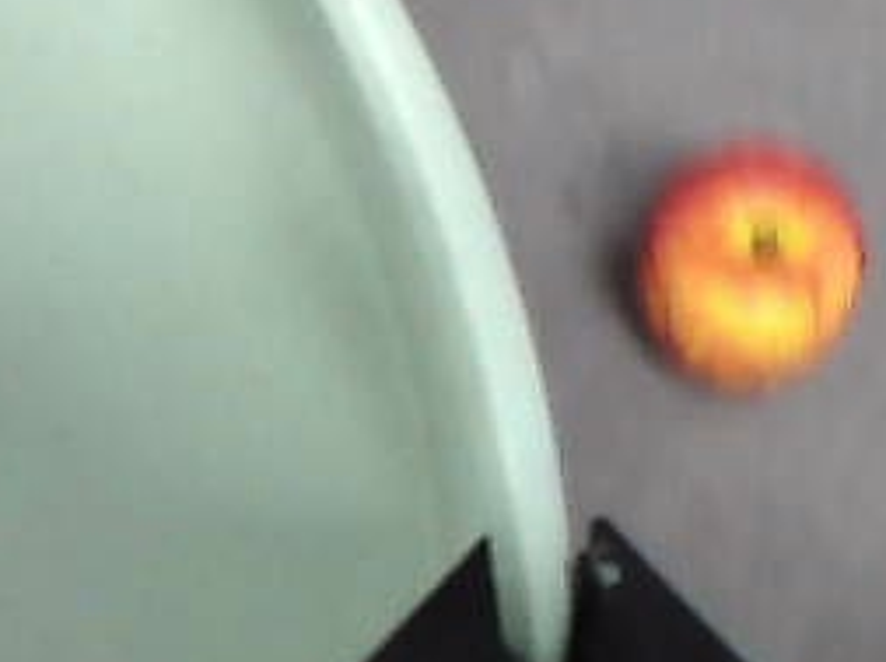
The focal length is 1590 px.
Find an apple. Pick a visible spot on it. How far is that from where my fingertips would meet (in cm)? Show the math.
Where the fingertips would meet: at (551, 576), depth ≈ 13.3 cm
Apple: at (754, 250), depth ≈ 47.7 cm
Forward = object depth − fingertip depth = 47.7 − 13.3 = 34.4 cm
Right of the fingertips ≈ 6.1 cm
Down from the fingertips ≈ -2.8 cm
Total distance = √(forward² + right² + down²) = √(34.4² + 6.1² + (-2.8)²) = 35.0 cm
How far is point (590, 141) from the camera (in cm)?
55.2
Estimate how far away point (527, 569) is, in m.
0.113
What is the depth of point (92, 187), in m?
0.161
